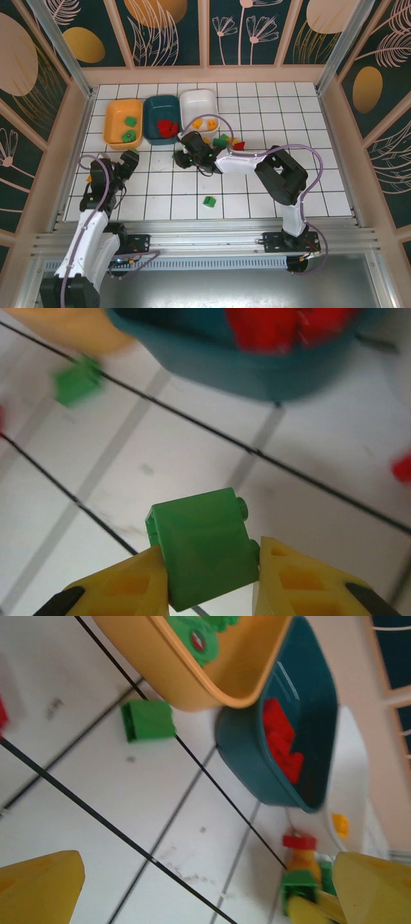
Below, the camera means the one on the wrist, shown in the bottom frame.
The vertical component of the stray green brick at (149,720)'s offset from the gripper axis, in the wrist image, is 19 mm up.
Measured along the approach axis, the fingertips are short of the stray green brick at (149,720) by 128 mm.
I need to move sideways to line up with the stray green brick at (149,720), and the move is 46 mm left.
